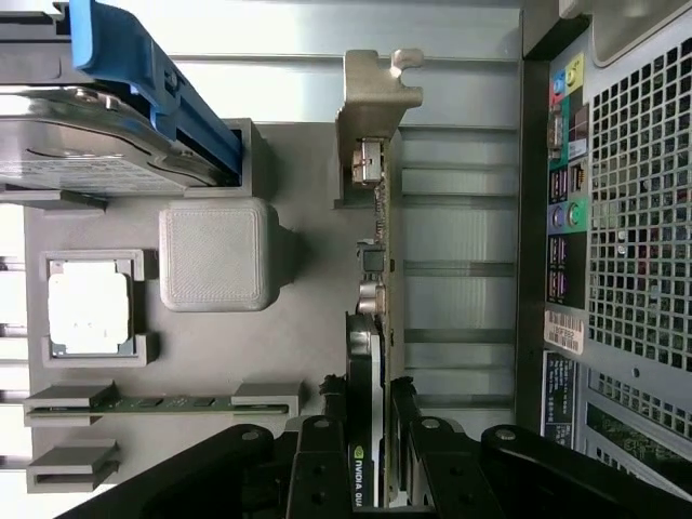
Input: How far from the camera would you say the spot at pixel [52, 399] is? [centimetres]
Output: approx. 22.3 centimetres
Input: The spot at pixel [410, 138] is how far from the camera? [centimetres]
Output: approx. 25.0 centimetres
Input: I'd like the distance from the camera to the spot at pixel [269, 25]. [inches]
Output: approx. 9.7 inches
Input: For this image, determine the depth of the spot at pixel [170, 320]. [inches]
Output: approx. 9.7 inches
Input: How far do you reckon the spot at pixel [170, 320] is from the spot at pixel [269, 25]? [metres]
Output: approx. 0.182 metres
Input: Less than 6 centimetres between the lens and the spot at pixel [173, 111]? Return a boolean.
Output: false
